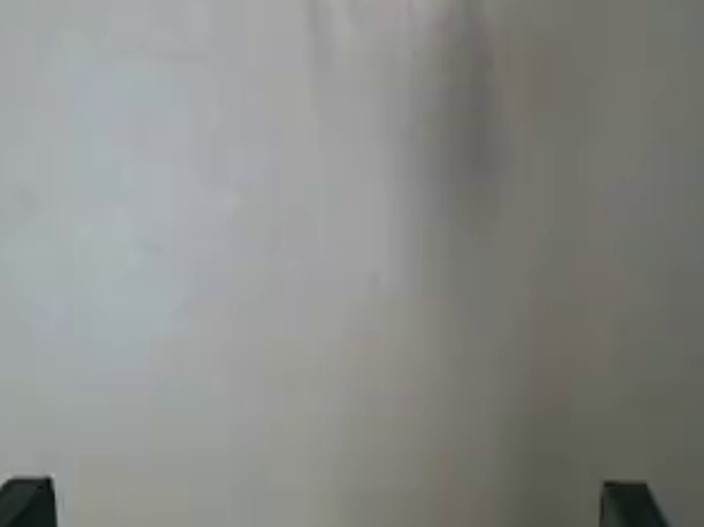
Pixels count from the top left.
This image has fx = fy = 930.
Operator: Estimate the distance between the camera and the spot at pixel (223, 385). Use a full sentence.
Robot: The spot at pixel (223, 385) sits 65.6cm from the camera.
Operator: Estimate the distance between the camera and the spot at pixel (414, 275). Use a full sentence.
Robot: The spot at pixel (414, 275) sits 63.6cm from the camera.
Operator: Estimate the distance between the camera and the spot at pixel (394, 139). Use a full sentence.
Robot: The spot at pixel (394, 139) sits 60.9cm from the camera.
Operator: Estimate the distance between the camera and the spot at pixel (208, 299). Use a full sentence.
Robot: The spot at pixel (208, 299) sits 63.8cm from the camera.
Operator: Estimate the distance between the camera and the spot at pixel (180, 432). Use a full sentence.
Robot: The spot at pixel (180, 432) sits 66.5cm from the camera.
Operator: Estimate the distance between the camera and the spot at pixel (204, 163). Use a full sentence.
Robot: The spot at pixel (204, 163) sits 61.0cm from the camera.
Operator: Measure the straight-line distance from the spot at pixel (414, 275) to the spot at pixel (223, 385). Use a full sentence.
Robot: The 3D distance between the spot at pixel (414, 275) and the spot at pixel (223, 385) comes to 15.4cm.
Operator: what is distance between the spot at pixel (208, 299) and the spot at pixel (180, 432)
Use a full sentence.
Robot: The vector from the spot at pixel (208, 299) to the spot at pixel (180, 432) has a length of 10.1cm.
